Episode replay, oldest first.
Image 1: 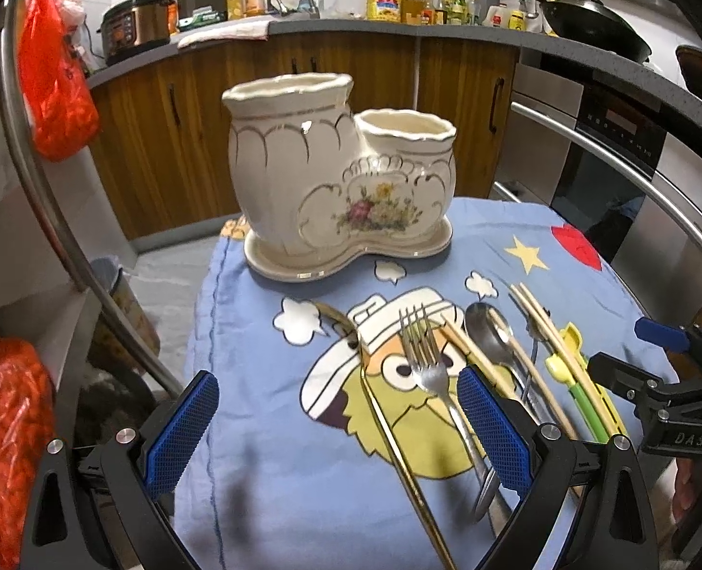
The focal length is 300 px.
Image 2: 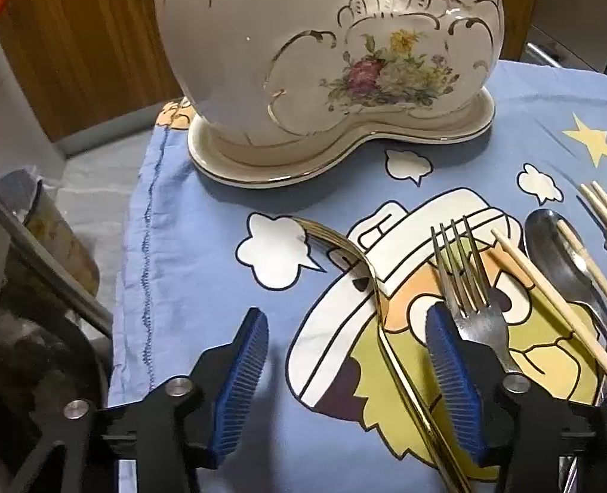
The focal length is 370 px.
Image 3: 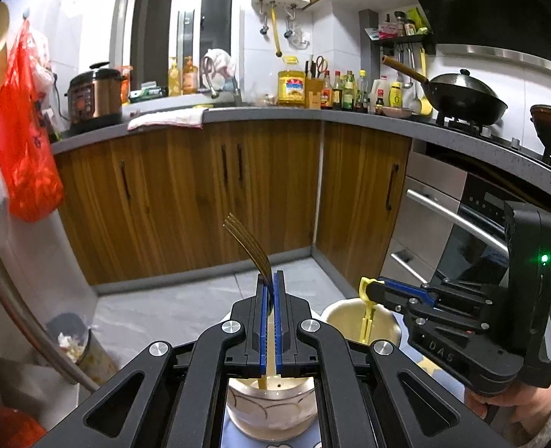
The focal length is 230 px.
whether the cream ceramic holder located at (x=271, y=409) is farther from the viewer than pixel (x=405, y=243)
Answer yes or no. No
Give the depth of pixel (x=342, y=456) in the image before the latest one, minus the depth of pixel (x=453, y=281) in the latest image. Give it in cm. -4.4 cm
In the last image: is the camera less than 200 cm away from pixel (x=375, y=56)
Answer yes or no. Yes
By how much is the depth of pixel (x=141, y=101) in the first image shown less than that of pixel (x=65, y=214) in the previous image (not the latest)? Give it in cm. 28.3 cm
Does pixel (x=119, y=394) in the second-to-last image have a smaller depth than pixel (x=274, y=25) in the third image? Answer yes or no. Yes
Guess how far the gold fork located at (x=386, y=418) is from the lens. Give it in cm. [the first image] 16.3 cm
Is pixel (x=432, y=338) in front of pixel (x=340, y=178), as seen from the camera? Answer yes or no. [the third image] Yes
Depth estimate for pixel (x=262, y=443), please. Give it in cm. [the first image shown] 14.7 cm
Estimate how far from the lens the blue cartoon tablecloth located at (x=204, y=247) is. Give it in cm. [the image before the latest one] 17.7 cm
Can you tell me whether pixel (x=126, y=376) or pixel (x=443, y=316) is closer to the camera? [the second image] Pixel (x=443, y=316)
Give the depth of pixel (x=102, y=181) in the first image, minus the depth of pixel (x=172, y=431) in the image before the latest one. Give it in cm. 69.0 cm
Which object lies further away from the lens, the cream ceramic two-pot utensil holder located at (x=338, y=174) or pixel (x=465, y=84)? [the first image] Pixel (x=465, y=84)
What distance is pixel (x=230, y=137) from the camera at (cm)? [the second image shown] 16.9 cm
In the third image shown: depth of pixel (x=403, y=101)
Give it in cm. 105.2 cm
